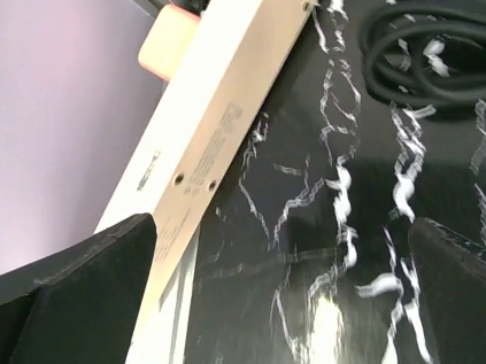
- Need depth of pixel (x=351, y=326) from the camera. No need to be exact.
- 24 centimeters.
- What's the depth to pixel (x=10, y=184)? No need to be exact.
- 21 centimeters.
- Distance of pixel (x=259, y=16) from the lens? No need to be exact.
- 22 centimeters.
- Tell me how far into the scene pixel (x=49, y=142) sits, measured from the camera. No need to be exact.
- 23 centimeters.
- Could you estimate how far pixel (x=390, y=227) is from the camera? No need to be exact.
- 24 centimeters.
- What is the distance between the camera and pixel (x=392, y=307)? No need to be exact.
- 23 centimeters.
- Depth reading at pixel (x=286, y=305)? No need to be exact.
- 25 centimeters.
